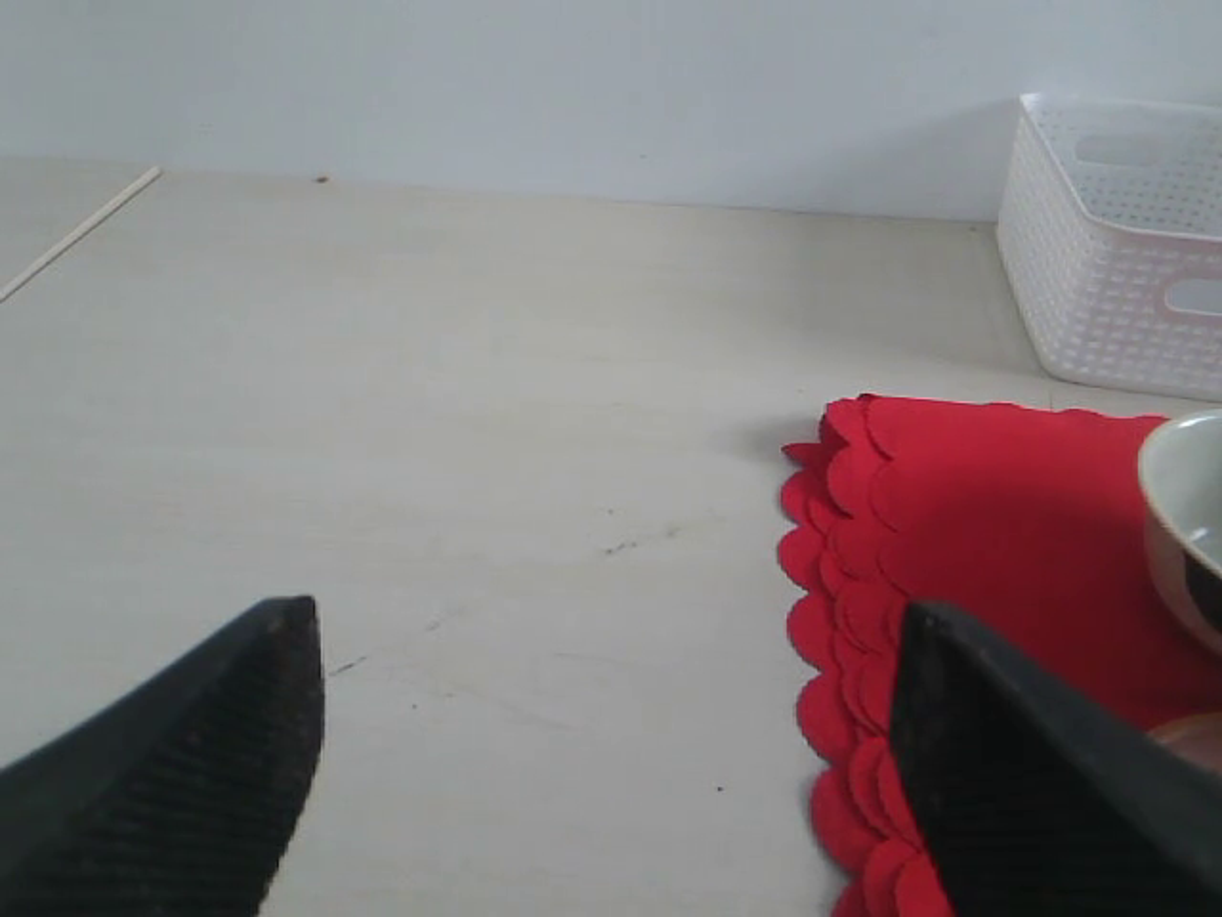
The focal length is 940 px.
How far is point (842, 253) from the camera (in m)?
0.567
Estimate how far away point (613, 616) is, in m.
0.320
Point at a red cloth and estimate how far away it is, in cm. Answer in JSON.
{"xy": [999, 511], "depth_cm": 35.0}
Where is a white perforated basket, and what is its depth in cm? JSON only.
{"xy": [1110, 228], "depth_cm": 40.1}
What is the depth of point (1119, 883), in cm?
7.3
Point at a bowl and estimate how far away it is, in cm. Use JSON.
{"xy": [1180, 453], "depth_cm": 32.6}
